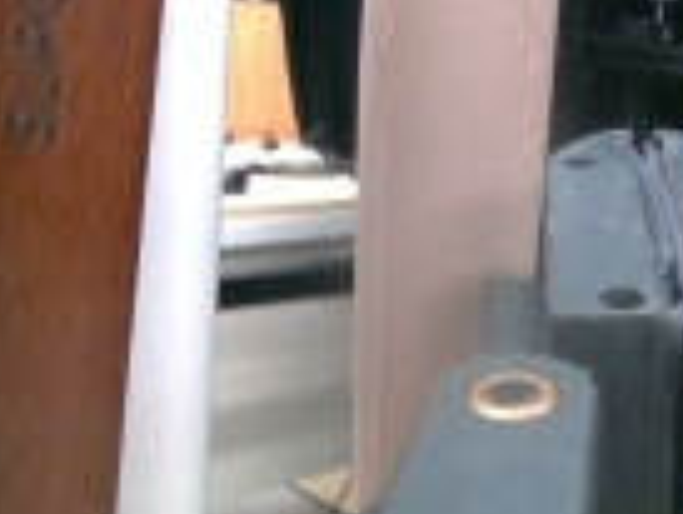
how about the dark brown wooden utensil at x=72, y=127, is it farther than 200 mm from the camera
No
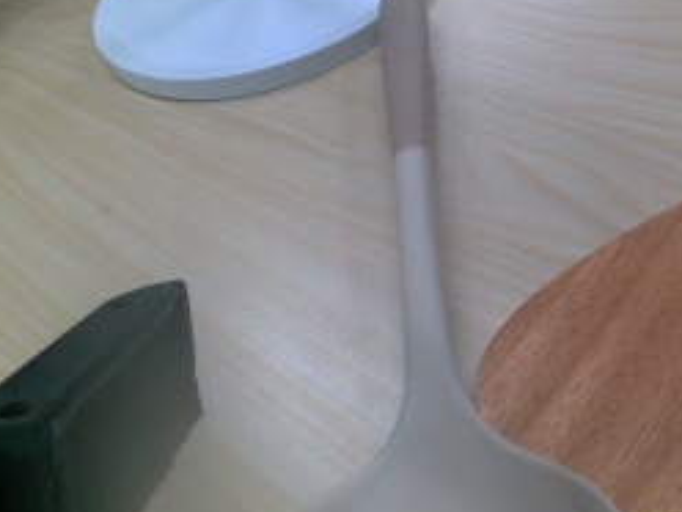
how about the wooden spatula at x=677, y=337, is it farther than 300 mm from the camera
No
